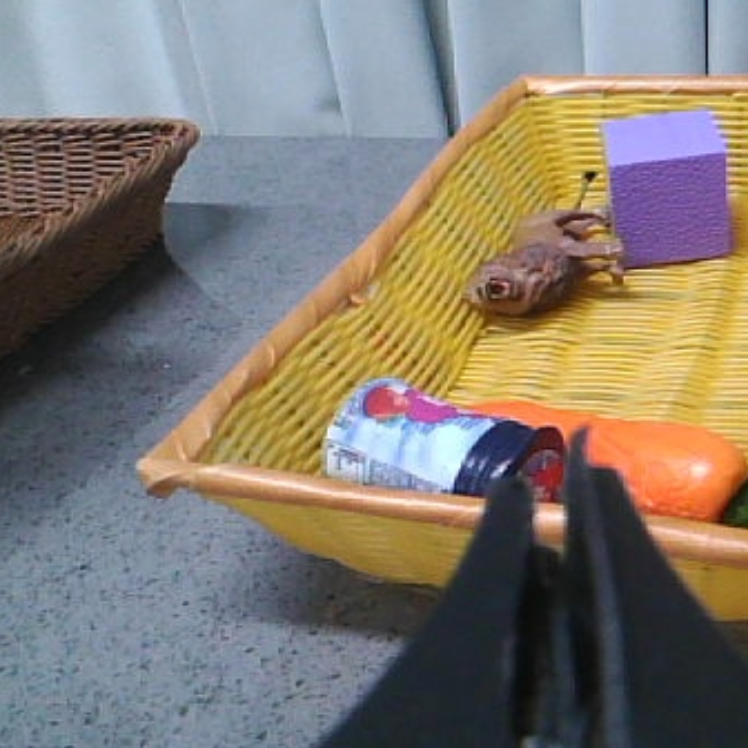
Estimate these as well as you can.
Query: Is the gripper opening of 4 cm too narrow to fit around the purple block at pixel x=666, y=161? (Y/N)
Result: Y
Query: which direction does the purple block at pixel x=666, y=161 have to move sideways to be centered in the pic?
Result: Left
